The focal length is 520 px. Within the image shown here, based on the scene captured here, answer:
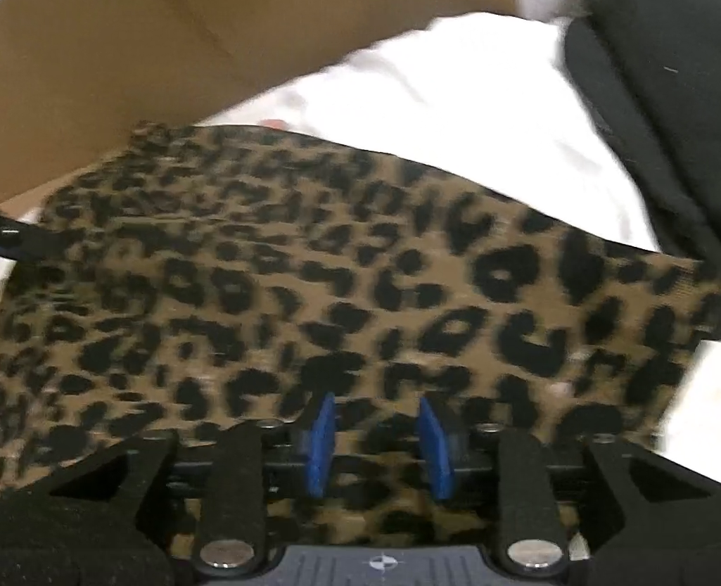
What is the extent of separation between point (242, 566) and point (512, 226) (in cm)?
18.6

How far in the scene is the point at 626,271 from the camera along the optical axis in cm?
18.1

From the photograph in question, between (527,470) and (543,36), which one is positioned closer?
(527,470)

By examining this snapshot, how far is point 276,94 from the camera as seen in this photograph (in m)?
0.40

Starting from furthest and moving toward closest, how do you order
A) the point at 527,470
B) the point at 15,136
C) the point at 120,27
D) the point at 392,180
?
1. the point at 15,136
2. the point at 120,27
3. the point at 392,180
4. the point at 527,470

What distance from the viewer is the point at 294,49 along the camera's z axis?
39.7cm

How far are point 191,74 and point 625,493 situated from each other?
47.0cm

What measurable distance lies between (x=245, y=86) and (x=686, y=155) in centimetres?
36.0

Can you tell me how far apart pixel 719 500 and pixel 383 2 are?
15.56 inches

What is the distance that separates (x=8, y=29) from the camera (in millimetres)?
414

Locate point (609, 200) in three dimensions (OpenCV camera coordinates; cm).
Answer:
(11.2, -4.2, 21.7)

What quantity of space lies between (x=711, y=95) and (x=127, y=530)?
275 mm

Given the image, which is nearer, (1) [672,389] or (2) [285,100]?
(1) [672,389]

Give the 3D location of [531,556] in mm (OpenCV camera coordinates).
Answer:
(20, 32, 55)

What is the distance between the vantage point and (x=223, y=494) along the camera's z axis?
2.80 inches

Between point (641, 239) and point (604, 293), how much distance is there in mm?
41

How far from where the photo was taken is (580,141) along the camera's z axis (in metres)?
0.24

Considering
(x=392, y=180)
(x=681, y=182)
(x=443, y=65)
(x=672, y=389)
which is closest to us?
(x=672, y=389)

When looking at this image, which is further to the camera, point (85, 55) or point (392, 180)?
point (85, 55)

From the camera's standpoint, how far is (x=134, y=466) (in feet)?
0.25

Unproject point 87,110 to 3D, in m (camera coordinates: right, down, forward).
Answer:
(-0.291, -0.190, 0.479)

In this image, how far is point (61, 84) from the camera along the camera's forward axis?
1.504ft

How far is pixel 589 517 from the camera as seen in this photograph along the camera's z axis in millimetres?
75
